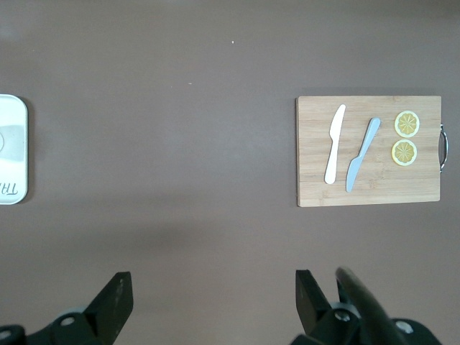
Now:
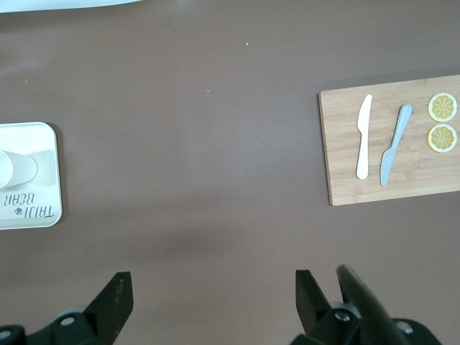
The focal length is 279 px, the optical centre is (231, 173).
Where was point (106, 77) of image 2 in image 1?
[87, 57]
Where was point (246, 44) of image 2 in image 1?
[232, 42]
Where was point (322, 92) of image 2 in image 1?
[300, 97]
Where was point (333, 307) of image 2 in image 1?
on the gripper
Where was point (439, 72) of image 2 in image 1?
[407, 91]
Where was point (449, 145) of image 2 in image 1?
[409, 159]
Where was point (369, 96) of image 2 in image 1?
[343, 106]
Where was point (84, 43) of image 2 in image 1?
[66, 19]
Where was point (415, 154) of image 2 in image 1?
[379, 164]
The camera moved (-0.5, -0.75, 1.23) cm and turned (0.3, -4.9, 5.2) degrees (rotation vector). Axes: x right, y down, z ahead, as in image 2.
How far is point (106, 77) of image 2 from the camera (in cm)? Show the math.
Same point in image 1: (87, 57)
Lens distortion: small
With the camera's turn undone = (87, 57) rotated by (-0.3, 4.9, -5.2) degrees = (107, 75)
Shift in y = 75 − 77 = -2 px, too small to triangulate
Estimated depth ≈ 57.7 cm
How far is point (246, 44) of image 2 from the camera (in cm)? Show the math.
Same point in image 1: (232, 42)
Lens distortion: small
With the camera's turn undone = (232, 42) rotated by (-0.3, 4.9, -5.2) degrees = (244, 43)
Shift in x = 244 − 246 = -2 px, too small to triangulate
Estimated depth ≈ 57.6 cm
